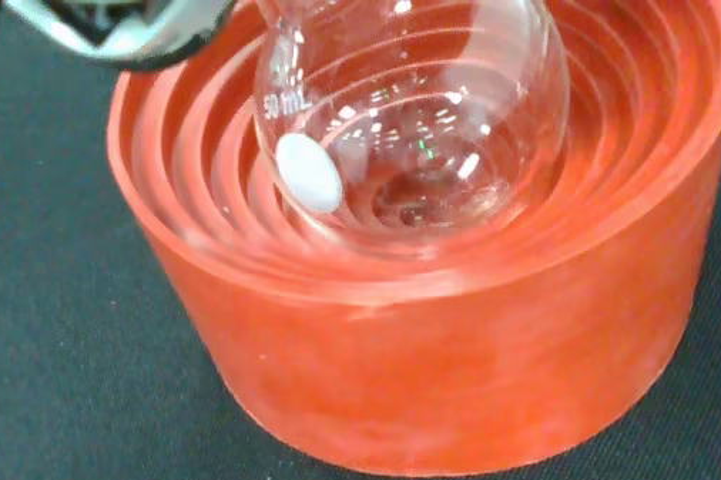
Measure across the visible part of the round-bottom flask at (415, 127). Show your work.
Actual size: about 4.7 cm
Endpoints: (258, 127), (564, 127)
Size in pixels = 564 - 258 = 306 px
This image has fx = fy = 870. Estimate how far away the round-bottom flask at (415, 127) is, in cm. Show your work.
Depth = focal length * actual size / size in pixels = 870 * 4.7 / 306 = 13.4 cm
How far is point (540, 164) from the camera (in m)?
0.136
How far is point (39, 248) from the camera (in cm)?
19.9
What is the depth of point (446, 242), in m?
0.138
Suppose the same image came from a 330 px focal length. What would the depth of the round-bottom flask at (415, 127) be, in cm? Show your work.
Depth = focal length * actual size / size in pixels = 330 * 4.7 / 306 = 5.1 cm
